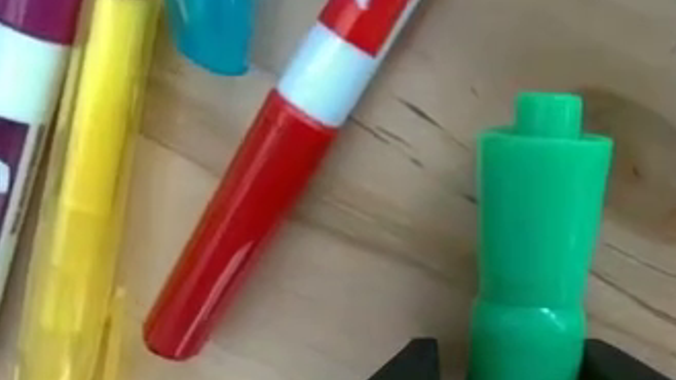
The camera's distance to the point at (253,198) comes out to ten centimetres.
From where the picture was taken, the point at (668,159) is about nine centimetres away.
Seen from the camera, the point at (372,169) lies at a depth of ten centimetres.
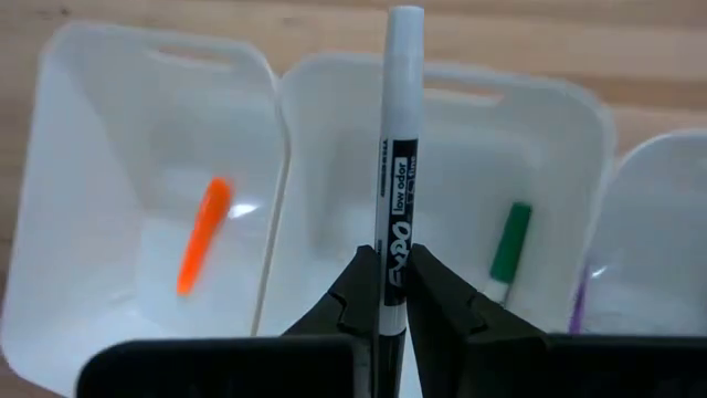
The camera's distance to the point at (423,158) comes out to twenty-two centimetres.
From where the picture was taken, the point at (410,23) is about eight centimetres away.
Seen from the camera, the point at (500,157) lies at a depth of twenty-one centimetres.
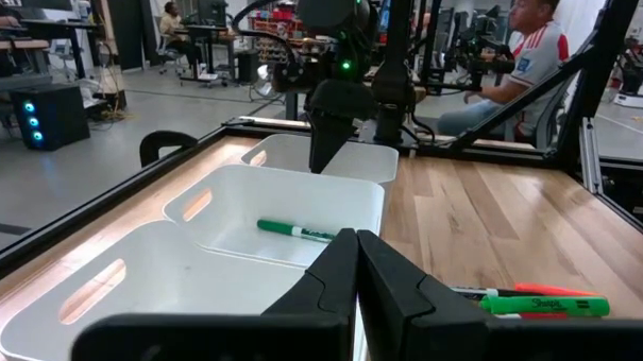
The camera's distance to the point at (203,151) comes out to sixty-nine centimetres.
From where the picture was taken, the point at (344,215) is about forty centimetres away.
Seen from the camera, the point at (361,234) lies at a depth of ten centimetres.
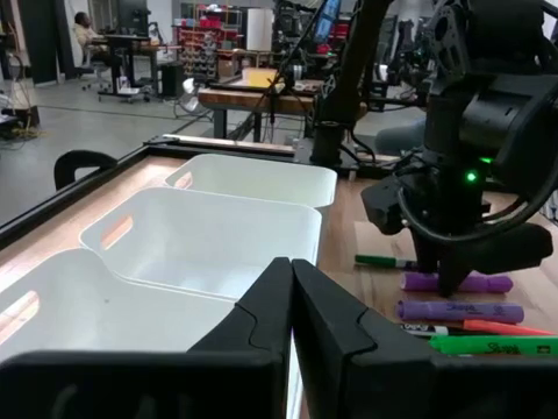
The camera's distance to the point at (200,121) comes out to three hundred seventy centimetres.
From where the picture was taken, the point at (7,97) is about three hundred thirty-six centimetres away.
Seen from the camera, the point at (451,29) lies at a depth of thirty centimetres.
